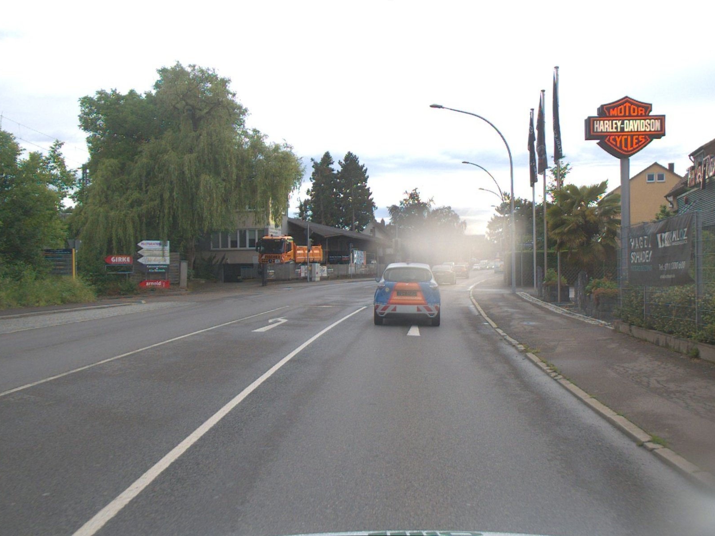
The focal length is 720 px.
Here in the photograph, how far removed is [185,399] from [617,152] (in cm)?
1366

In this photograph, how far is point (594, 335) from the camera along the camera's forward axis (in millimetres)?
13944

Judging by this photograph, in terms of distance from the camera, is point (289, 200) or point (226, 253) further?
point (226, 253)

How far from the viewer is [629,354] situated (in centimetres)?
1115

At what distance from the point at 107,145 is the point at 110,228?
6.48 m

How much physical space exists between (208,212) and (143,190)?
4.73m

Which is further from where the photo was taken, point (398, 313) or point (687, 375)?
point (398, 313)

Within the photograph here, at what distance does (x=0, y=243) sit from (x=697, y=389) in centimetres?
2579

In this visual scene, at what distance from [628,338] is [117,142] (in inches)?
1699

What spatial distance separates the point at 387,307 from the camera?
17.5m

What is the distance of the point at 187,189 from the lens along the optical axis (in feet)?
149

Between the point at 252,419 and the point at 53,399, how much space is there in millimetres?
2385

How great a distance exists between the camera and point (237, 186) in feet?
160

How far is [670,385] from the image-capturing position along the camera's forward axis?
830 cm

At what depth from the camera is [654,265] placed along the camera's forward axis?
1296cm

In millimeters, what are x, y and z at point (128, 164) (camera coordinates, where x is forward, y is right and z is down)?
(48025, -15048, -6479)

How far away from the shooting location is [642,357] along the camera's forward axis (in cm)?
1061

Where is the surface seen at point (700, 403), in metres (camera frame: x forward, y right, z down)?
(7.27, 3.52, 1.33)

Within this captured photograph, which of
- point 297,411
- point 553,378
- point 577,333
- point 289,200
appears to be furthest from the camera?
point 289,200

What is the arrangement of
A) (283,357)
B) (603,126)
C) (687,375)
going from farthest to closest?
(603,126) > (283,357) > (687,375)

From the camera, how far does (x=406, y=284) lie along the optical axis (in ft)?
57.7

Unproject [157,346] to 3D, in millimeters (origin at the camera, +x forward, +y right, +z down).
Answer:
(12561, -3435, 1288)

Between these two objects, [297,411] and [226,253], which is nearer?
[297,411]
